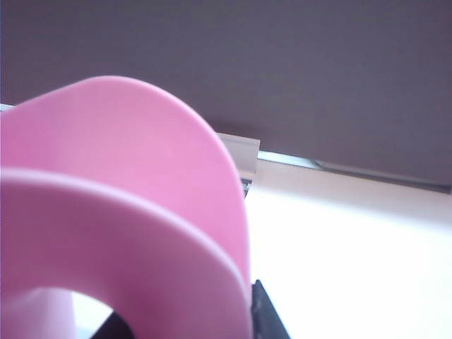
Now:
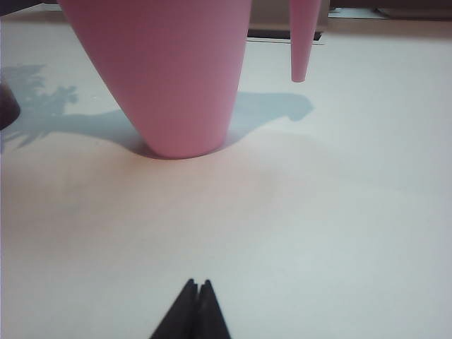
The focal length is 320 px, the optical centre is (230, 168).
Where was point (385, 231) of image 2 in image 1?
out of view
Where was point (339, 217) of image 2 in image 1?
out of view
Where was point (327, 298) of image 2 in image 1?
out of view
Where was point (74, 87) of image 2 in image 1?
out of view
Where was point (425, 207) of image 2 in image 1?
out of view
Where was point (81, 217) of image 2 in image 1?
out of view
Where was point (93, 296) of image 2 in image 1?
out of view
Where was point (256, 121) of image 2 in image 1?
out of view
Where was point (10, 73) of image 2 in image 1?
out of view
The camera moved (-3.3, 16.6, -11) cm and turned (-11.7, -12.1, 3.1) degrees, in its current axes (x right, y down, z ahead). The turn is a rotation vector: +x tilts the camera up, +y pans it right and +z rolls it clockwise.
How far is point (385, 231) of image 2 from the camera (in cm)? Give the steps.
In image 1: out of view, so can't triangulate
Estimated depth ~ 23.1 cm
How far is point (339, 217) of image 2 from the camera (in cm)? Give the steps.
In image 1: out of view, so can't triangulate
Estimated depth ~ 24.3 cm
